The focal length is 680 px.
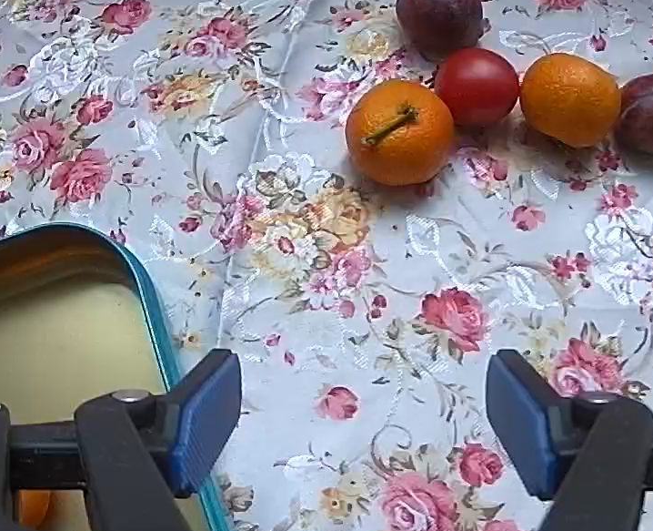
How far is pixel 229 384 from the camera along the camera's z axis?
0.136m

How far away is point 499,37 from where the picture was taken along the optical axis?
0.305 metres

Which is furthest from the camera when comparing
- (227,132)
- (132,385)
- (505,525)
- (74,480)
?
(227,132)

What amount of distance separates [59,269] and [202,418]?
0.600 feet

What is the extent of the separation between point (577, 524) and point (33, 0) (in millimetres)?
361

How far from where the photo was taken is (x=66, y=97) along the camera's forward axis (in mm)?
304

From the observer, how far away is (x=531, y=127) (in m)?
0.291

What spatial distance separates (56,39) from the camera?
314 mm

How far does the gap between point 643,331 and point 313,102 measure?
0.175 m

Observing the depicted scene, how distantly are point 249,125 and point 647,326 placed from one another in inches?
7.55

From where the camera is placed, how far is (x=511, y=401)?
12.2cm

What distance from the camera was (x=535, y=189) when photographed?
11.05 inches

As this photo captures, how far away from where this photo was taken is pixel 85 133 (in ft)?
0.971

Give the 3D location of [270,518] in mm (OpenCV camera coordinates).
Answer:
(-22, 95, 243)

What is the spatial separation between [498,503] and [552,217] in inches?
4.73

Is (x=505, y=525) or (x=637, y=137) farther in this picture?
(x=637, y=137)

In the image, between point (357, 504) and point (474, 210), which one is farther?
point (474, 210)

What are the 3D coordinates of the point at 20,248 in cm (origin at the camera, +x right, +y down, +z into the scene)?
(-12.4, -0.5, 25.6)

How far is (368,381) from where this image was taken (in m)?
0.259

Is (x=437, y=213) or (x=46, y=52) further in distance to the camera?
(x=46, y=52)

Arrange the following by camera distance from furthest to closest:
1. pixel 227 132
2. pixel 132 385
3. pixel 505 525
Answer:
1. pixel 227 132
2. pixel 132 385
3. pixel 505 525

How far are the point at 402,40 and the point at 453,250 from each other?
106mm

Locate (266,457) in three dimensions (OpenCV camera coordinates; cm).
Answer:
(-2.3, 7.3, 25.1)
